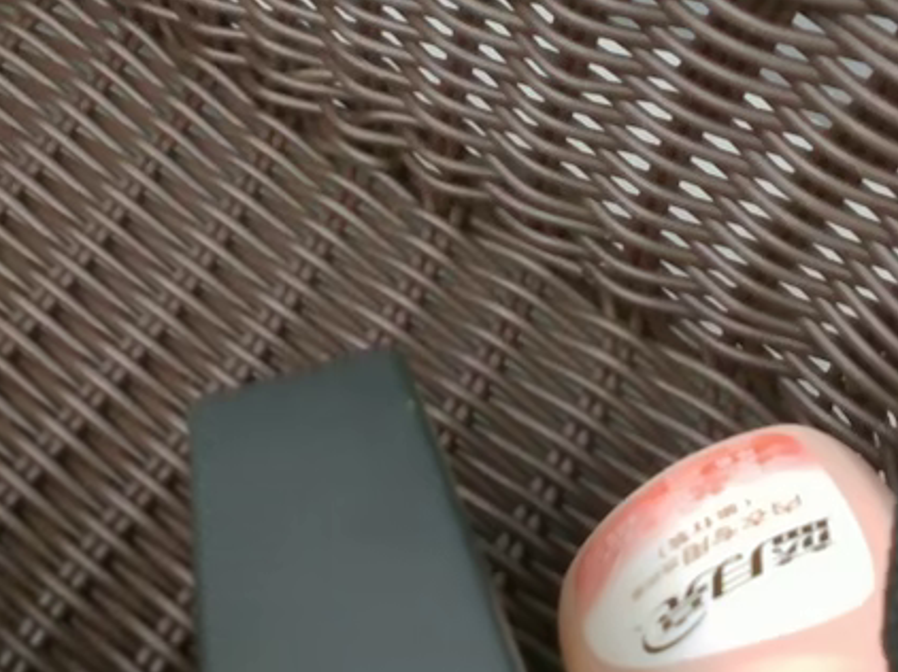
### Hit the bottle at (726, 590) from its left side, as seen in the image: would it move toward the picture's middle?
no

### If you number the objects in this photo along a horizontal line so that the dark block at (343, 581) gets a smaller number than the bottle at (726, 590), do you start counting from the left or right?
left

